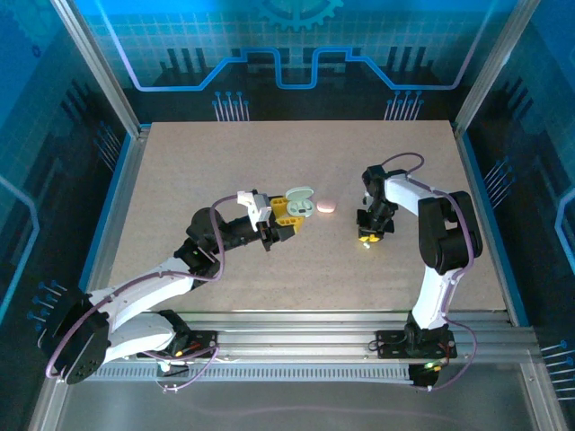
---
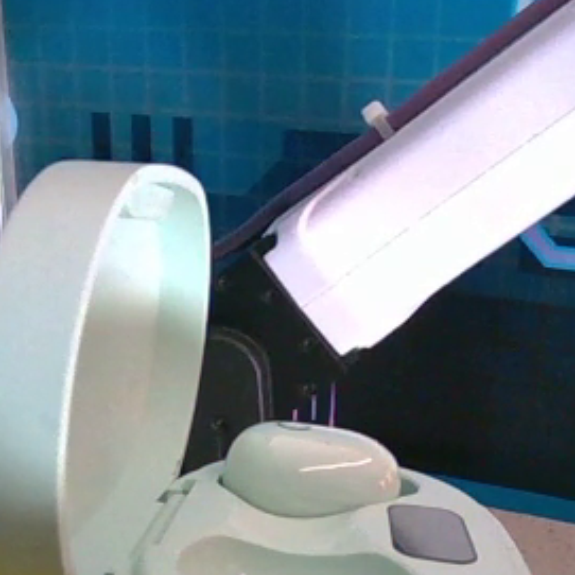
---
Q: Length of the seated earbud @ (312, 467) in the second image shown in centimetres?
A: 2 cm
